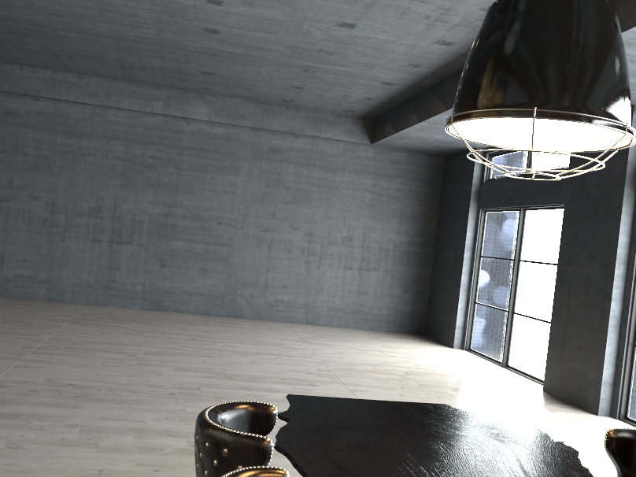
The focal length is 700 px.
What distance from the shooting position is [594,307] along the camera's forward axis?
878 cm

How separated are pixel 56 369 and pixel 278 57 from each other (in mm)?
5333

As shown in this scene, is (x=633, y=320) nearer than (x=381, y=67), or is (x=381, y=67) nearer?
(x=633, y=320)

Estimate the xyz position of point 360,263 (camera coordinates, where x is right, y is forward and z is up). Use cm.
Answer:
(87, 1446, -51)

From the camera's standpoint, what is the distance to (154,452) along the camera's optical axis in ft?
17.4

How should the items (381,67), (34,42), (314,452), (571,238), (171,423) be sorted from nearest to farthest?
(314,452)
(171,423)
(571,238)
(381,67)
(34,42)

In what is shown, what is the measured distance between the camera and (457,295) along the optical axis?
13.2 meters

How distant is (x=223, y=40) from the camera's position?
31.8ft

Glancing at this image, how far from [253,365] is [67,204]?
6198 millimetres

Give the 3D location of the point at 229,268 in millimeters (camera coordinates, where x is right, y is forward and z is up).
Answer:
(-1769, 13970, -591)

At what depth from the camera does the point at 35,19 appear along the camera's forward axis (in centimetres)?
974

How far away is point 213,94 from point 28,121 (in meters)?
3.50

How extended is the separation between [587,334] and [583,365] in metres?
0.40

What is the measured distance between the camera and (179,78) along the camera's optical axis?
12.5 metres

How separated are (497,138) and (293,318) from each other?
38.8 feet

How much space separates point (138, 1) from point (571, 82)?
24.1ft

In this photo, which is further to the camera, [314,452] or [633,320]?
[633,320]

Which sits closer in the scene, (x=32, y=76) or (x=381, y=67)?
(x=381, y=67)

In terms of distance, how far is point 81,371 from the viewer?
776cm

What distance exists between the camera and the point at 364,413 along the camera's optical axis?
11.2ft

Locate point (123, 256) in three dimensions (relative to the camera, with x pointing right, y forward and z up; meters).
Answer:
(-3.76, 13.59, -0.36)

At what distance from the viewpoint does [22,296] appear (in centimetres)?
1327

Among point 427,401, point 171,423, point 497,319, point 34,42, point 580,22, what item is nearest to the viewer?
point 580,22
